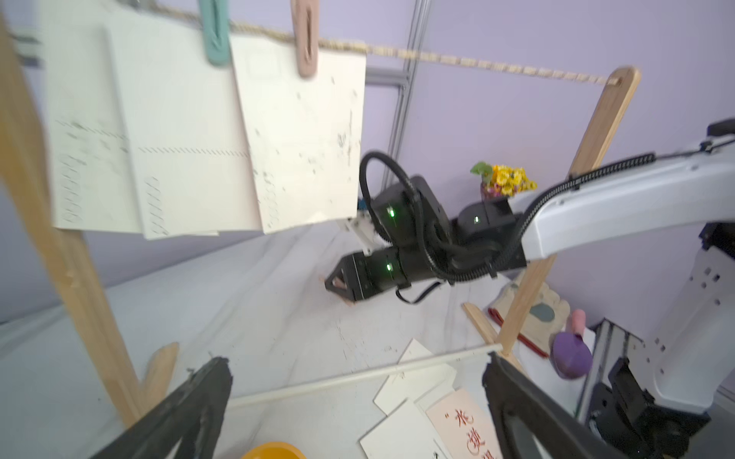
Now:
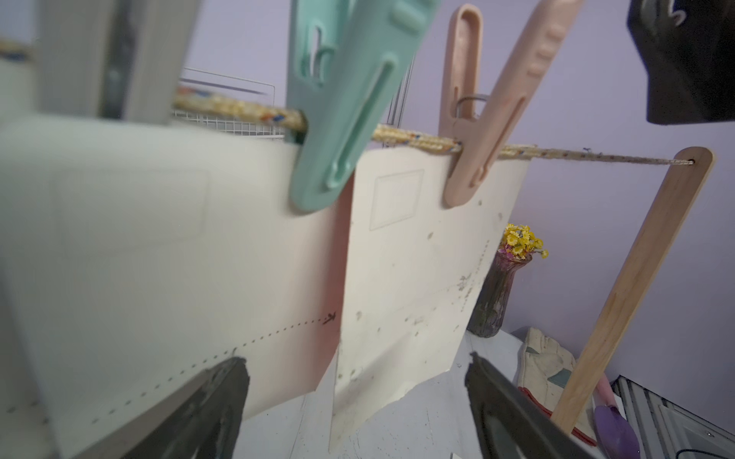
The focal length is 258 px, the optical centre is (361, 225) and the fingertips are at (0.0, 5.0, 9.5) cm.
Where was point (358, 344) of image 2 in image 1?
[263, 154]
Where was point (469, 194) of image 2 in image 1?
[313, 69]
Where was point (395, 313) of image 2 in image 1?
[288, 145]
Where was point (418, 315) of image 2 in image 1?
[310, 155]
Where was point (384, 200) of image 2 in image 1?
[256, 63]
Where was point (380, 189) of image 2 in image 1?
[251, 56]
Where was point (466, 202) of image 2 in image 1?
[315, 75]
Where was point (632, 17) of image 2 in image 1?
out of view
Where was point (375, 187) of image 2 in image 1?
[247, 54]
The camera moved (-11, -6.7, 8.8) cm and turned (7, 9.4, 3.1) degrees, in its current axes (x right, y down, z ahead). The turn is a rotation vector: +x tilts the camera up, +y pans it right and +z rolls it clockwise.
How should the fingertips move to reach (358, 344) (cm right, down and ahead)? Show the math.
In image 1: (263, 154)
Lens distortion: small, but non-square pixels can throw off triangulation
Depth by eye ≈ 10.5 cm
Right of the camera ≈ -0.1 cm
Down from the camera ≈ 4.5 cm
From the fingertips = (right, down, depth) − fingertips = (-0.1, 4.5, 10.5) − (0.0, 5.0, 9.5) = (-0.1, -0.5, 1.0) cm
If I closed now, would that point be between the fingertips? maybe
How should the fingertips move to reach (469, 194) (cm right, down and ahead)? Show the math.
In image 1: (313, 69)
Lens distortion: small
With the camera's turn undone = (313, 69) rotated by (-7, -9.4, -3.1) degrees = (264, 107)
Disparity in x = 264 − 469 = -205 px
Pixels from centre = 264 − 361 = -97 px
Depth = (focal length × move right − pixels from centre × move ahead) ÷ disparity = (258 × (-11) − (-97) × 8.8) ÷ (-205) = (-2838 − (-853.6)) ÷ (-205) = -1984.4 ÷ (-205) = 9.7 cm
Right of the camera = (x − centre x) × depth ÷ focal length = (469 − 361) × 9.7 ÷ 258 = 4.1 cm
Down from the camera = (y − centre y) × depth ÷ focal length = (194 − 225) × 9.7 ÷ 258 = -1.2 cm
From the fingertips = (right, down, depth) − fingertips = (4.1, -1.2, 9.7) − (0.0, 5.0, 9.5) = (4.1, -6.2, 0.2) cm
If I closed now, would that point be between the fingertips? no
